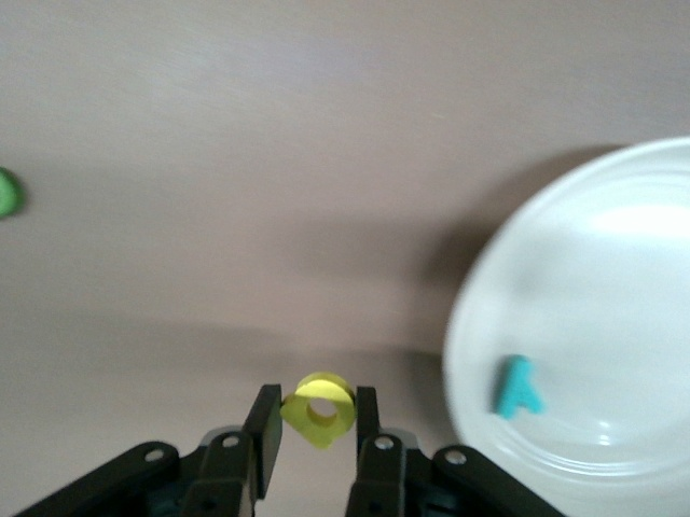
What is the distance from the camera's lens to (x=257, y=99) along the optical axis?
0.636 feet

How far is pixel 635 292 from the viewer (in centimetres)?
20.9

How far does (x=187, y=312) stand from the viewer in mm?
220

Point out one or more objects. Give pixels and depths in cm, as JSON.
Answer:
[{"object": "beige plate", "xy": [604, 268], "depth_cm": 20.6}]

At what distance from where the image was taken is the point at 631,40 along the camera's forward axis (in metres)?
0.185

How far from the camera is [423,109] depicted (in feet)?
0.635

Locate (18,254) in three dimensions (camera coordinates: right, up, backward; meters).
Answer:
(-0.170, 0.003, -0.213)

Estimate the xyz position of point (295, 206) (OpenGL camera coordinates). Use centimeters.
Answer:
(-2.5, 2.7, -20.5)

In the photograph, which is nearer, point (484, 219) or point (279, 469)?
point (484, 219)

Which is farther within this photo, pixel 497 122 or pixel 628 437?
pixel 628 437

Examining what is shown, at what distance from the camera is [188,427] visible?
236mm

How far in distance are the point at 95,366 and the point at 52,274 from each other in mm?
55

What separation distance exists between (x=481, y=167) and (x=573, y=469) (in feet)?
0.566

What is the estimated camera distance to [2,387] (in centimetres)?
23.2

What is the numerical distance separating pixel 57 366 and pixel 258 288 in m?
0.123

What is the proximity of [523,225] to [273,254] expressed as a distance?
0.119m

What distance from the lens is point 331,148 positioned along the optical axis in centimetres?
19.8

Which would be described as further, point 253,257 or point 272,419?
point 253,257
